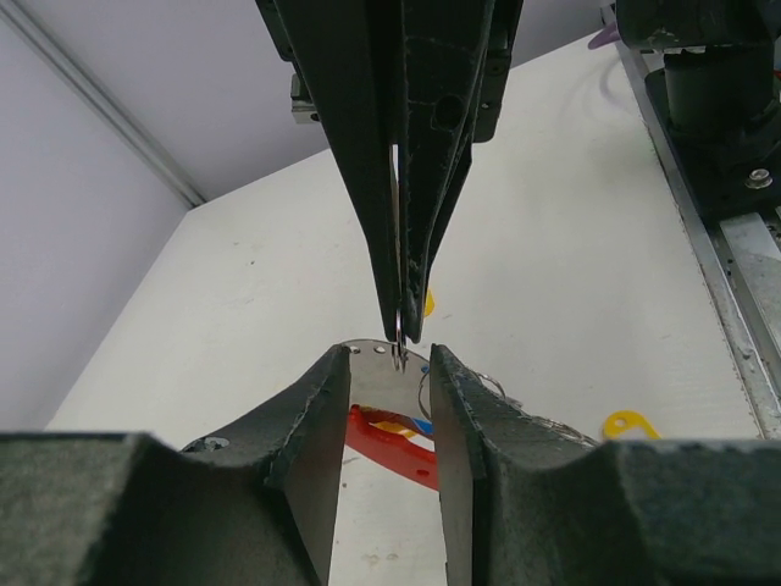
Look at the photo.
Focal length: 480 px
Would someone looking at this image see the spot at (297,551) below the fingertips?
Yes.
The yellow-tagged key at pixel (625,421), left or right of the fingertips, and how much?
Close to 12.5 cm right.
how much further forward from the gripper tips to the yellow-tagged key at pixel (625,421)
About 3.2 cm, forward only.
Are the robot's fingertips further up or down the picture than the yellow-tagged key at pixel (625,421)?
In the picture, the robot's fingertips appear further up.
